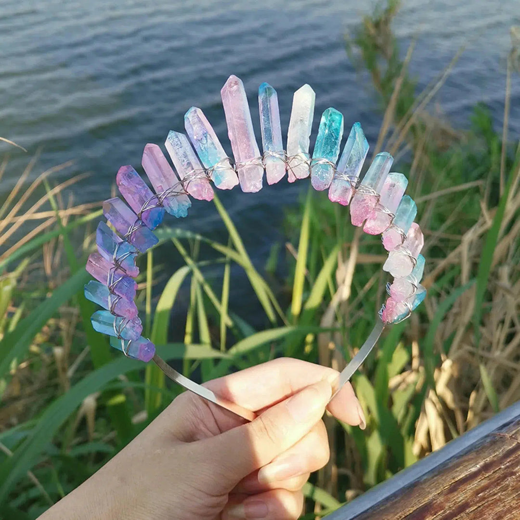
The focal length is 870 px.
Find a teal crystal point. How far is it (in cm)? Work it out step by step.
Position in the image: (271, 133)
Edges: (266, 83), (276, 182)
Size in pixels = sqrt((276 - 266)^2 + (182 - 83)^2) = 100 px
Physical size ≈ 4.5 cm
Depth = focal length * physical size / size in pixels = 870 * 4.5 / 100 = 39.1 cm
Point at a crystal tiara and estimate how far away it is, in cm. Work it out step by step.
Position in the image: (248, 171)
Edges: (97, 239), (402, 174)
Size in pixels = sqrt((402 - 97)^2 + (239 - 174)^2) = 312 px
Physical size ≈ 14.3 cm
Depth = focal length * physical size / size in pixels = 870 * 14.3 / 312 = 39.9 cm
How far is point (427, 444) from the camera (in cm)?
57.0
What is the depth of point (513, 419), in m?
0.366
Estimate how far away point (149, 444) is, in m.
0.412
